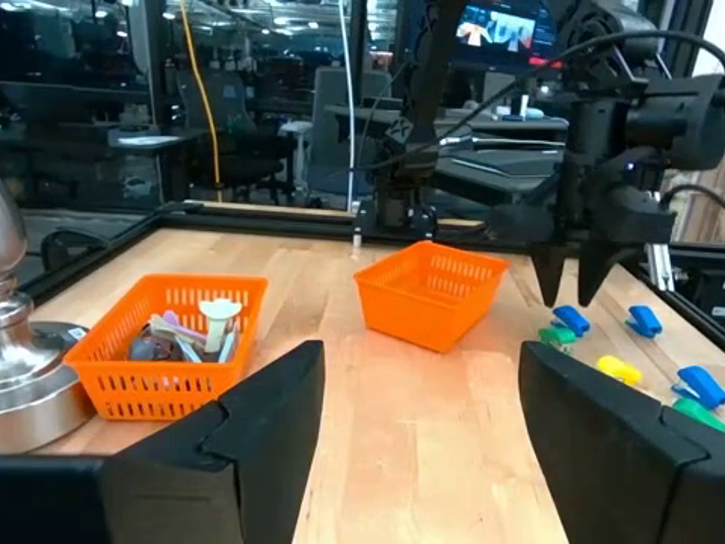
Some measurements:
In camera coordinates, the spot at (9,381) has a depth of 324mm.
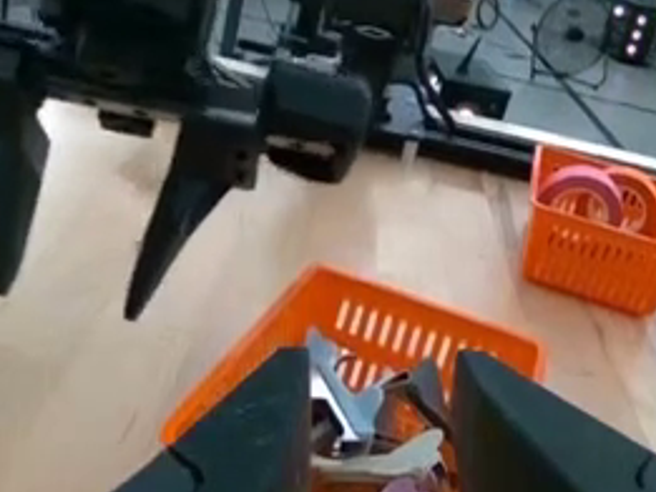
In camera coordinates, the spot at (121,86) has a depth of 295mm.
